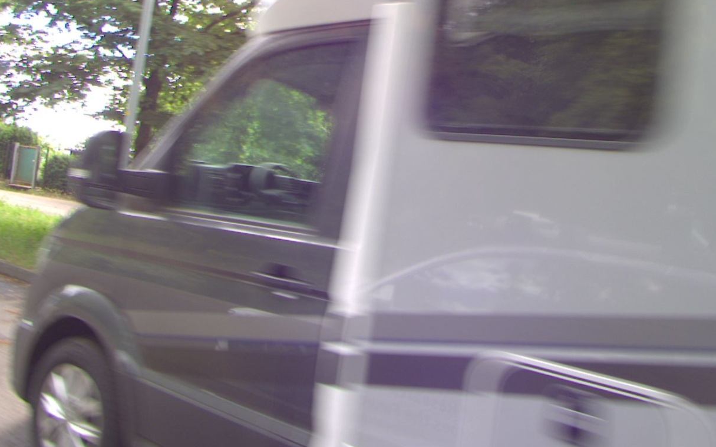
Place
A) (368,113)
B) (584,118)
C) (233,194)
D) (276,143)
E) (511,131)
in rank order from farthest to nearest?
(233,194) → (276,143) → (368,113) → (511,131) → (584,118)

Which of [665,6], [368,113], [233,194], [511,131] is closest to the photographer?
[665,6]

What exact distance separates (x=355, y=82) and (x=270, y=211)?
67cm

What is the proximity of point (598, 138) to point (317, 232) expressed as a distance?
105 centimetres

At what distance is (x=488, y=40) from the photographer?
169 centimetres

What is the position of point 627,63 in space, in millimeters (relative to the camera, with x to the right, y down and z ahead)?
(774, -443, 1605)

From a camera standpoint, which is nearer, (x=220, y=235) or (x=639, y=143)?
(x=639, y=143)

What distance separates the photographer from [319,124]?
7.18 ft

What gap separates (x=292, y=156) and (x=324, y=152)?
0.19m

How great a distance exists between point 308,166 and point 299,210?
174 mm

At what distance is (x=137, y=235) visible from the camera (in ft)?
8.54

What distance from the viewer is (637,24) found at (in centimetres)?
144

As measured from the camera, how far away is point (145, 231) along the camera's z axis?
258 centimetres

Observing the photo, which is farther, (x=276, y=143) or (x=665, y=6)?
(x=276, y=143)

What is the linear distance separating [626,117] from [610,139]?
0.19m

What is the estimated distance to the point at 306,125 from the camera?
215cm

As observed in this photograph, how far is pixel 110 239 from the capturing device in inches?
105

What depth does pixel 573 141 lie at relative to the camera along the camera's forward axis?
65.2 inches

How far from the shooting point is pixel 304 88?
2.52m

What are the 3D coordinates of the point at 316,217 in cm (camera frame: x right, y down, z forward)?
(-14, -2, 206)

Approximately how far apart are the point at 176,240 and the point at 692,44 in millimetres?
1975

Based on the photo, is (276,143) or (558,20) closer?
(558,20)

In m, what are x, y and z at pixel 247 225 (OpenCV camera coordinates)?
(-0.43, 0.01, 2.30)
